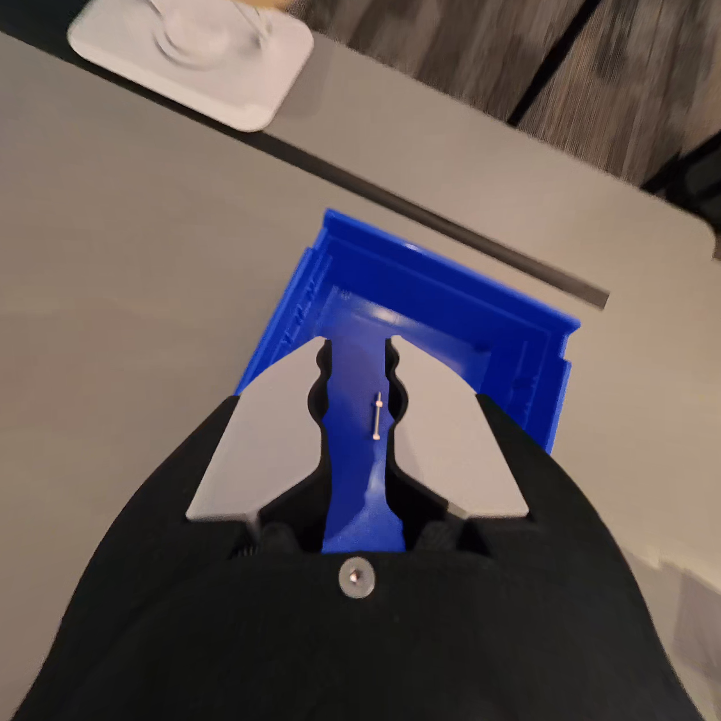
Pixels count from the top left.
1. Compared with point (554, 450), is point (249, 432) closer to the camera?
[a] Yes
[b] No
a
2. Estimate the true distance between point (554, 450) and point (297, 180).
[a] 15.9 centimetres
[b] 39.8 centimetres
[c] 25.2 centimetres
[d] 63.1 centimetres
b
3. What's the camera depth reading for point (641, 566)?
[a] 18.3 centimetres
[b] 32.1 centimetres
b
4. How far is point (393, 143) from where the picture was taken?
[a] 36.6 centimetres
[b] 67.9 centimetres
a
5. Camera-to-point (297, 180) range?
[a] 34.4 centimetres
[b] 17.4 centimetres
a
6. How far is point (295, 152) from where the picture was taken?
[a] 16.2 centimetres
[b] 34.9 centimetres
b
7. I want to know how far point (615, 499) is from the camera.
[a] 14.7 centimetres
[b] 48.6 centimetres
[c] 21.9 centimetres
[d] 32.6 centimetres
d
